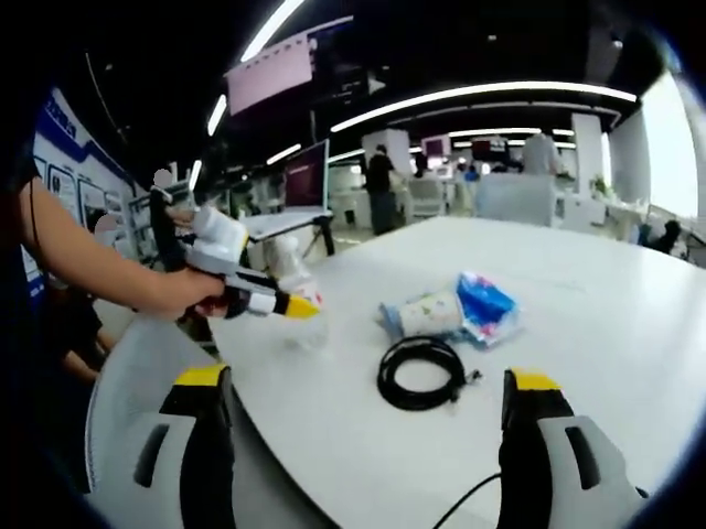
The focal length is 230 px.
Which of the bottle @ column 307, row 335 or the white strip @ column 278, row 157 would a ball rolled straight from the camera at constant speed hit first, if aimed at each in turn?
the bottle

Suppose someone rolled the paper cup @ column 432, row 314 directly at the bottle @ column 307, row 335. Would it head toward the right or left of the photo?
left

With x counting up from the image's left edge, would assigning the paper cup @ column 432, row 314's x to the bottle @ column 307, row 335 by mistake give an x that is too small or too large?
too large

